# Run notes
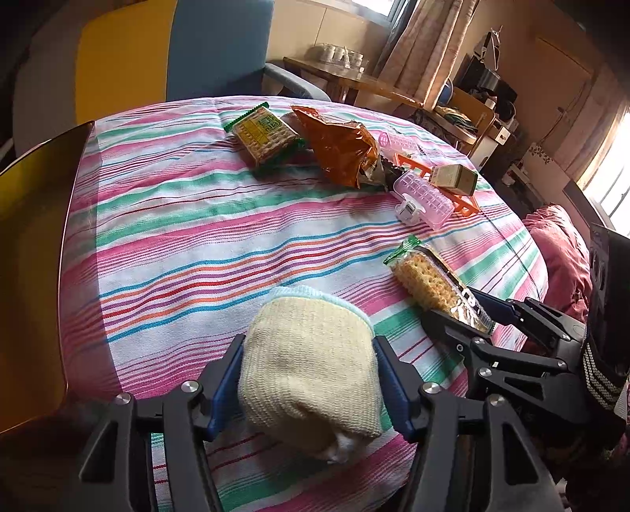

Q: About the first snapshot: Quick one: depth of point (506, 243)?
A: The distance between the lens and point (506, 243) is 28.0 cm.
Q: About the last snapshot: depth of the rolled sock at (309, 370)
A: From the lens, the rolled sock at (309, 370) is about 8.4 cm away.
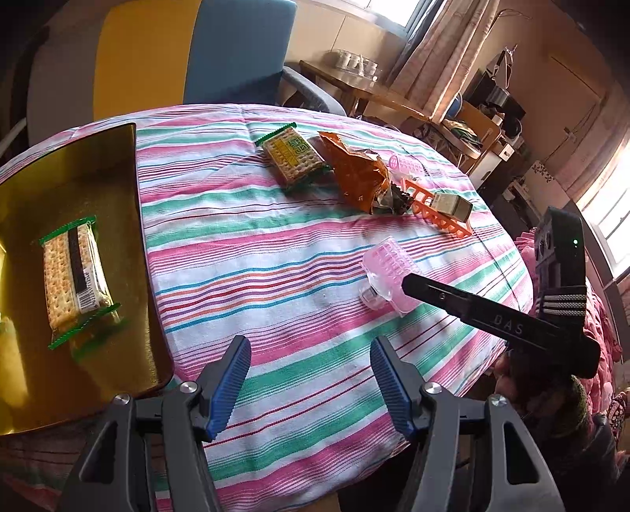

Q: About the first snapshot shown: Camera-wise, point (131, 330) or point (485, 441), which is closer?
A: Between point (131, 330) and point (485, 441), the one that comes first in depth is point (485, 441).
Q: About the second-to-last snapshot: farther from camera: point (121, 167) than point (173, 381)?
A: yes
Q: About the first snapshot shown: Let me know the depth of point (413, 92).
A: The camera is separated from point (413, 92) by 106.1 cm.
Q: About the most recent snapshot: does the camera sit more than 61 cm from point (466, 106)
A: yes
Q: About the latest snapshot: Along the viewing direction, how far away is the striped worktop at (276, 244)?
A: In camera coordinates, the striped worktop at (276, 244) has a depth of 20.8 cm.
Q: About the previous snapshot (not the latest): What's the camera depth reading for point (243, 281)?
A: Point (243, 281) is at a depth of 14.1 cm.
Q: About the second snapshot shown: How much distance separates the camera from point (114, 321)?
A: The distance from the camera to point (114, 321) is 12.7 cm.
